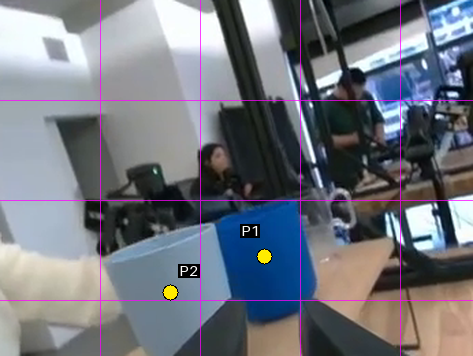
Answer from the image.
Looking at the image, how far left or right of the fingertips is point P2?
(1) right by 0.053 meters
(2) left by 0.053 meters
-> 2
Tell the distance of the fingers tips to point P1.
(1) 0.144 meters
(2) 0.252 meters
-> 2
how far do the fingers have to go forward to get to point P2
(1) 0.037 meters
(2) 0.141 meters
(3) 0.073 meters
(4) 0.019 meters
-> 2
